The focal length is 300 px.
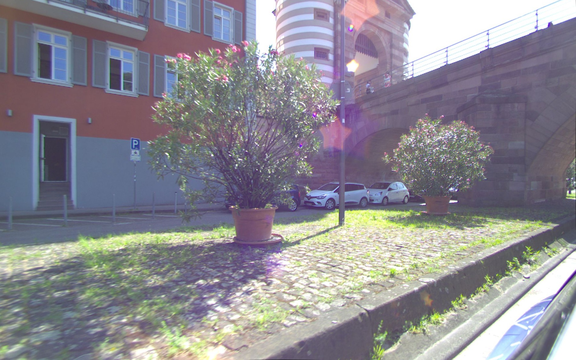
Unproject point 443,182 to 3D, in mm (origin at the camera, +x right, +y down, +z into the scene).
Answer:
(4661, 167, 8719)

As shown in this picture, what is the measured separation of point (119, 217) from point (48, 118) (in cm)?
536

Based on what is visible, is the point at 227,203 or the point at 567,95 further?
the point at 567,95

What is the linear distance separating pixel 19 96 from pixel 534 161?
21310 millimetres

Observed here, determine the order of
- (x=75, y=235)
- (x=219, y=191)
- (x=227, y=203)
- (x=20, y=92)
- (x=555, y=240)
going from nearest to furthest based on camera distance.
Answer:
1. (x=227, y=203)
2. (x=219, y=191)
3. (x=555, y=240)
4. (x=75, y=235)
5. (x=20, y=92)

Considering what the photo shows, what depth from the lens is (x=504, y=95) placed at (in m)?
12.4

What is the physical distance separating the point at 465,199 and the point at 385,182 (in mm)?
6024

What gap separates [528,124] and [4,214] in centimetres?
2084

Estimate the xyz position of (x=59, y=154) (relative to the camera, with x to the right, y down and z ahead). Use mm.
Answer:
(-13555, -1294, 17967)

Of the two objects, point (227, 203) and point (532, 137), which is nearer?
point (227, 203)

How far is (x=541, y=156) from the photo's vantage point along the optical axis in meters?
12.4

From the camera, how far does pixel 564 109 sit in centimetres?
1147

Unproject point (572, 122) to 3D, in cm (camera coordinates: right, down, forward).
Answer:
(1148, -208, 1187)

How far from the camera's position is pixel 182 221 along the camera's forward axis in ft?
36.0

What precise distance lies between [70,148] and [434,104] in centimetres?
1768

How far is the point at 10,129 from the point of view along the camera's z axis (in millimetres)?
11990

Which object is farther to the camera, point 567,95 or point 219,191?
point 567,95

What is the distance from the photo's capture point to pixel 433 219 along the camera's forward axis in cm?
774

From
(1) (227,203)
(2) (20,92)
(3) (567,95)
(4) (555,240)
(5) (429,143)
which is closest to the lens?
(1) (227,203)

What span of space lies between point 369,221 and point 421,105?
11.2 metres

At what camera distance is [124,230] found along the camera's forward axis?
9.06 metres

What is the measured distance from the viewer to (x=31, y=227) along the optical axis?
363 inches

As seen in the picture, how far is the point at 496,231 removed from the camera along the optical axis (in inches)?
233
